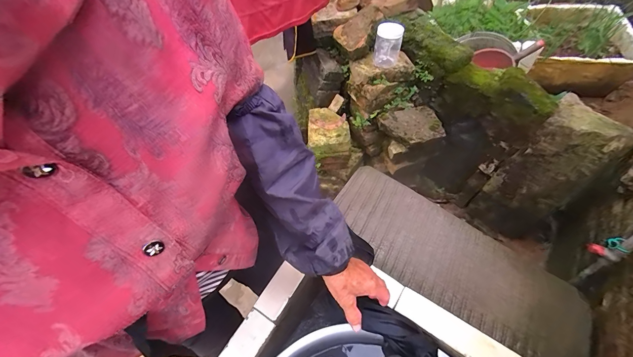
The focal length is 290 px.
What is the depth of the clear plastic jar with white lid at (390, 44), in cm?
101.3
